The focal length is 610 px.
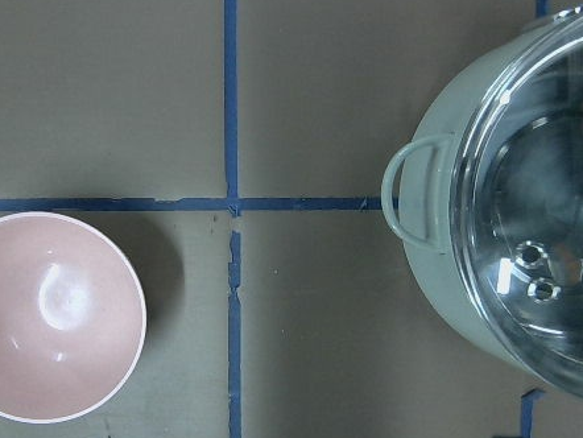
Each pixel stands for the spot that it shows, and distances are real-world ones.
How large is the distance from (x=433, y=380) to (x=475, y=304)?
0.165 meters

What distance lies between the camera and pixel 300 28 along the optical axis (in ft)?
1.592

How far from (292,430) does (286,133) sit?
24.3cm

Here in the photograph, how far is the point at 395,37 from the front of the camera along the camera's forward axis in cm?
49.0

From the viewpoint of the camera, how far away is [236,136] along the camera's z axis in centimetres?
48.6

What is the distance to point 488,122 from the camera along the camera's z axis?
36.5 centimetres

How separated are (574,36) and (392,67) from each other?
147 mm

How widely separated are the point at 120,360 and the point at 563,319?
1.070 ft

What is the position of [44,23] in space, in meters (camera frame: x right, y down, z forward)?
(-0.195, -0.154, 0.473)

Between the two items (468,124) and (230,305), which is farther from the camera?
(230,305)

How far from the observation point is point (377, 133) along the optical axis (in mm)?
493

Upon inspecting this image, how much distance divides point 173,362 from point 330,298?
13.8 cm

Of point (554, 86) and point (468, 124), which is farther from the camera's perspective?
point (554, 86)

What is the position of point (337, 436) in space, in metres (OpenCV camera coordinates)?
(0.037, 0.179, 0.503)

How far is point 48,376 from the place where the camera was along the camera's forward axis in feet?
1.512

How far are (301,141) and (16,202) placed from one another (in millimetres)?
234

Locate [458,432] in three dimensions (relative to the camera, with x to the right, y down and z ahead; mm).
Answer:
(137, 176, 509)

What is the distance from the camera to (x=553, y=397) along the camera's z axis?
1.680ft

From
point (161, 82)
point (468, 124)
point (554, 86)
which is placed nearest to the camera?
point (468, 124)

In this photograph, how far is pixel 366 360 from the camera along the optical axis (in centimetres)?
50.1

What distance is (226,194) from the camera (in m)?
0.488

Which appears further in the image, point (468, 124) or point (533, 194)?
point (533, 194)

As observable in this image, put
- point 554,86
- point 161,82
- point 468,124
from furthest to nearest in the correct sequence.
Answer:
1. point 161,82
2. point 554,86
3. point 468,124
